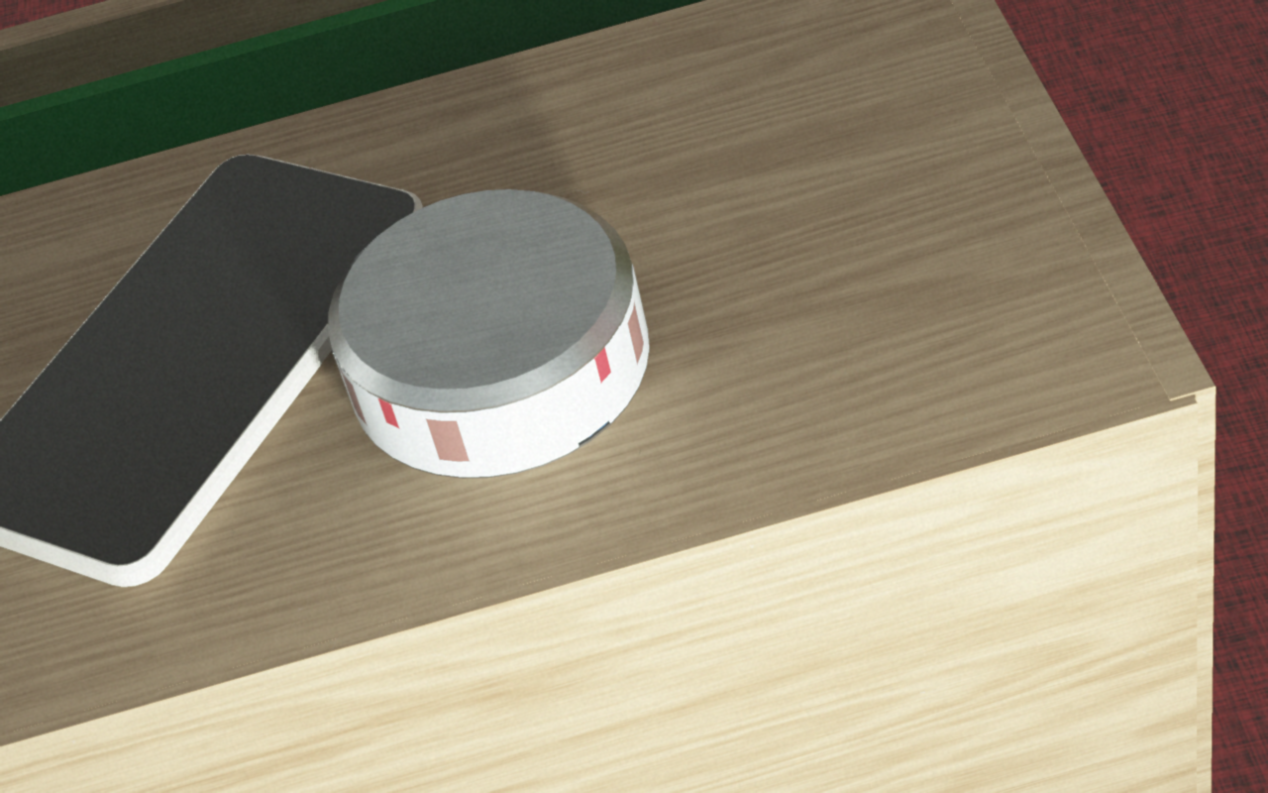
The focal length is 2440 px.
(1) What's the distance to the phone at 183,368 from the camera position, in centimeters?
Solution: Around 69.9 cm
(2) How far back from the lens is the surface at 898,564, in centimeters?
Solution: Around 65.7 cm
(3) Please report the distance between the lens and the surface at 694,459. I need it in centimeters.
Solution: Around 65.4 cm
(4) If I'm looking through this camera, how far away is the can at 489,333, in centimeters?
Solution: Around 65.0 cm
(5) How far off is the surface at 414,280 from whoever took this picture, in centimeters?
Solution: Around 66.9 cm
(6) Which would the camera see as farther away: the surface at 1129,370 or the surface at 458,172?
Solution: The surface at 458,172
